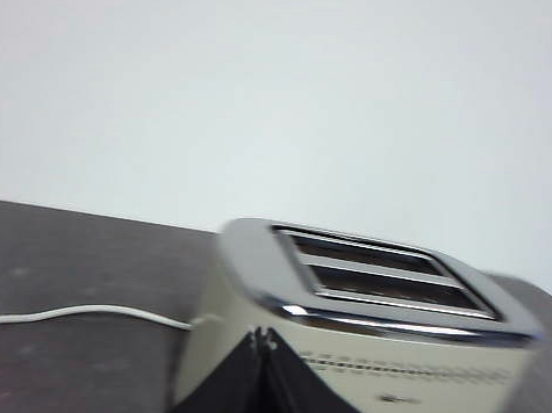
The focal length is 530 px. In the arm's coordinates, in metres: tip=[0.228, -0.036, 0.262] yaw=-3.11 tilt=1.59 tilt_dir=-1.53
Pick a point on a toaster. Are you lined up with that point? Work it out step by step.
Toaster: at (370, 332)
Going straight down, the gripper lands: below the image
Error right in the image ≈ 0.091 m
Error up in the image ≈ 0.173 m
Image right, in the arm's axes = (cos(yaw), sin(yaw)) = (cos(-3.11), sin(-3.11)) = (-1.000, -0.032)
Image up, in the arm's axes = (-sin(yaw), cos(yaw)) = (0.032, -1.000)
Move = error right * image right + error up * image up = 0.091 * (-1.000, -0.032) + 0.173 * (0.032, -1.000) = (-0.085, -0.176) m
Goal = tip + move = (0.228, -0.036) + (-0.085, -0.176) = (0.143, -0.212) m
Length of the move = sqrt((-0.085)^2 + (-0.176)^2) = 0.195 m
Lined up (within 0.02 m)? 0.195 >= 0.02, so no
